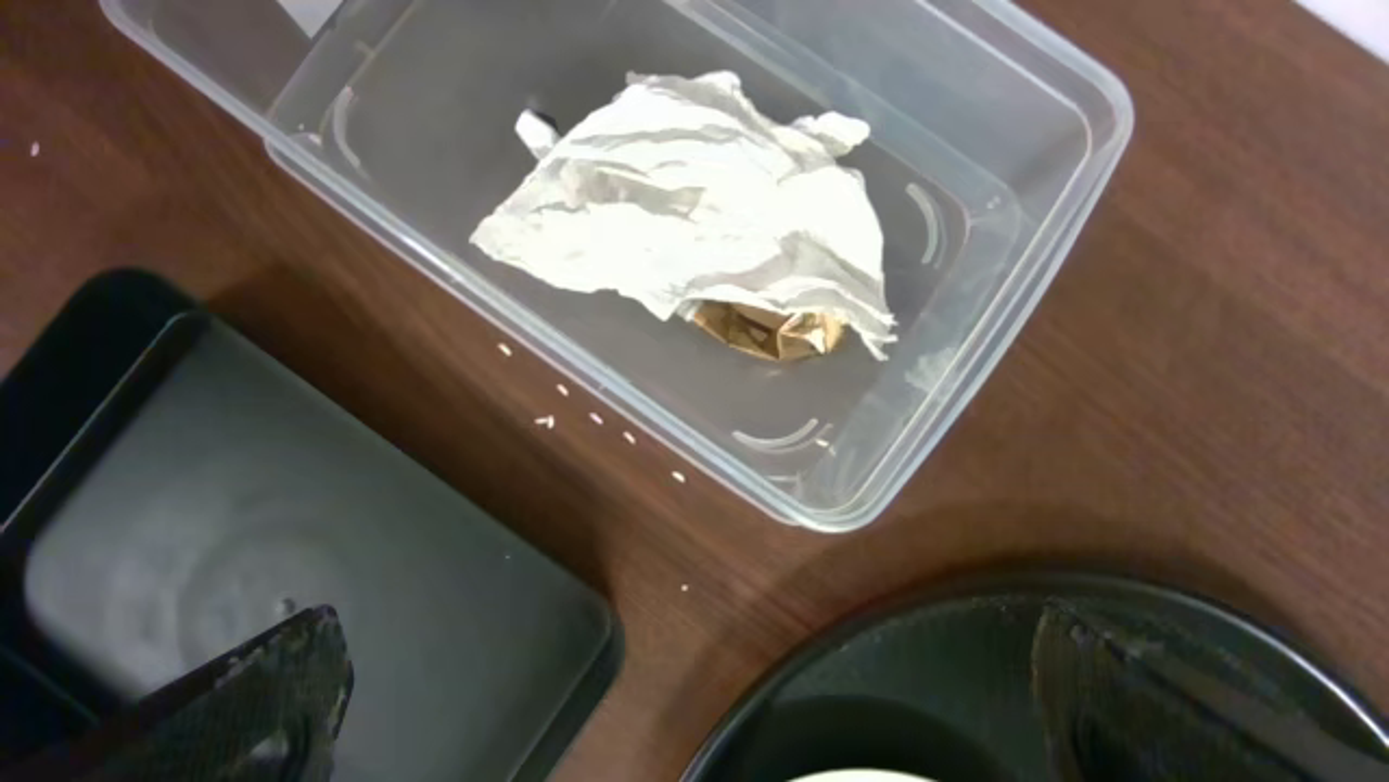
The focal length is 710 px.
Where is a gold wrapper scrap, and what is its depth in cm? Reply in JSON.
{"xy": [778, 337], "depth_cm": 30.0}
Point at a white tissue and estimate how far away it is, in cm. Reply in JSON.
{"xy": [691, 205], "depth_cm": 29.2}
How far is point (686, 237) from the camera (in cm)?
28.6
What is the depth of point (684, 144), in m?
0.293
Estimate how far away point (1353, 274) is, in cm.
34.2
